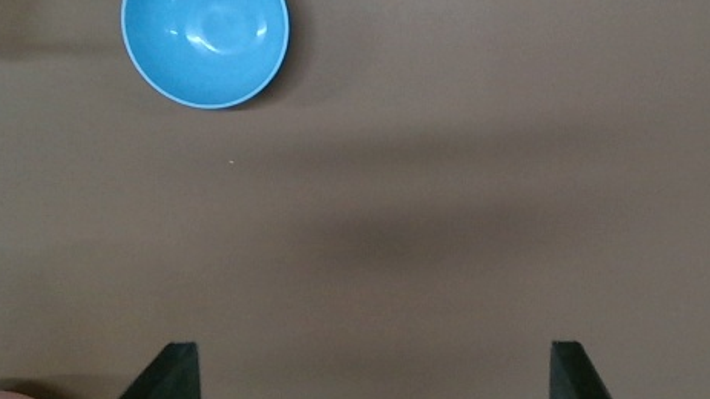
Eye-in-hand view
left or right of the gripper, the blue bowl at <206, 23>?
Hmm, left.
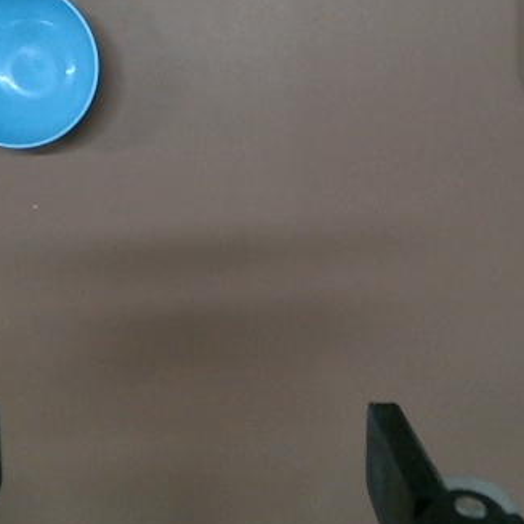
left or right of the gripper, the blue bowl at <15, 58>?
Hmm, left.
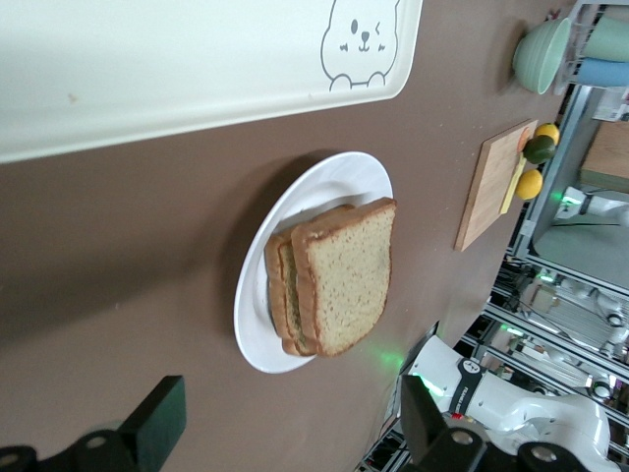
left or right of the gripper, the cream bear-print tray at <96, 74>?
Hmm, left.
